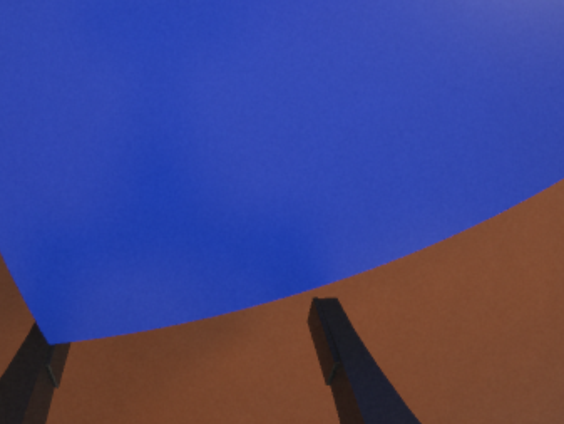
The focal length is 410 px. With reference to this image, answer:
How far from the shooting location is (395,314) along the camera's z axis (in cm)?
15.8

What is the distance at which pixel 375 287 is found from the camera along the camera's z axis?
14.7 centimetres

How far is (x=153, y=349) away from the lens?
0.442 feet

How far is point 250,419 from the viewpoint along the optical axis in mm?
167

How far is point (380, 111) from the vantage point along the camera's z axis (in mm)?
81

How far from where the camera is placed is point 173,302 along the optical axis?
88 millimetres

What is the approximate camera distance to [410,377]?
184 mm

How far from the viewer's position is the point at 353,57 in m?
0.07

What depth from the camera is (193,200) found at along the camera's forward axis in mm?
78
